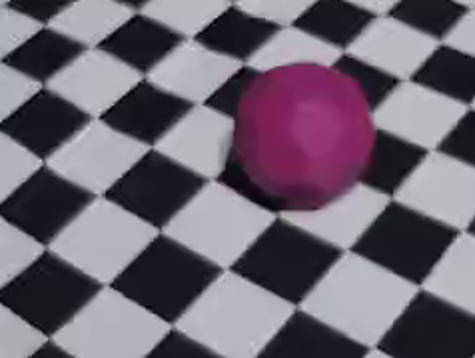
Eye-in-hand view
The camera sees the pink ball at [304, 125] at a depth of 0.250 meters.
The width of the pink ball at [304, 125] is 0.033 meters.
